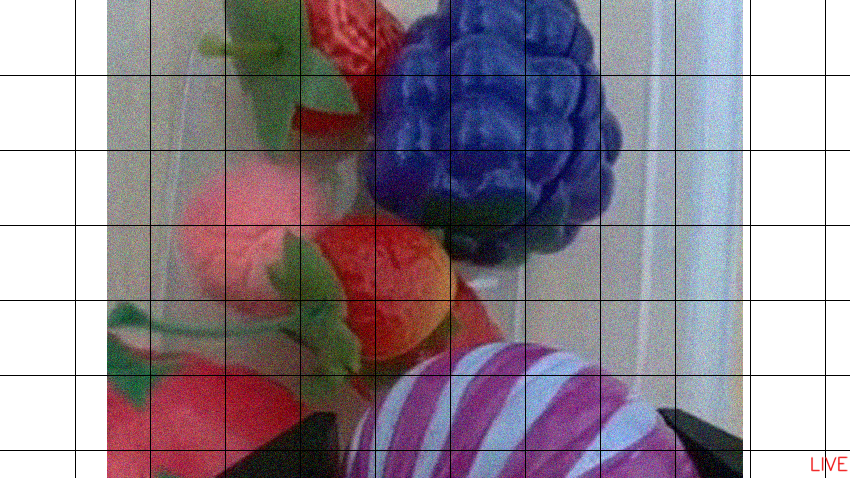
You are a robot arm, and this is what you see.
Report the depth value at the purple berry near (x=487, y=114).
Its depth is about 4.6 in.
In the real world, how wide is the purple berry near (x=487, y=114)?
Just about 1.8 in.
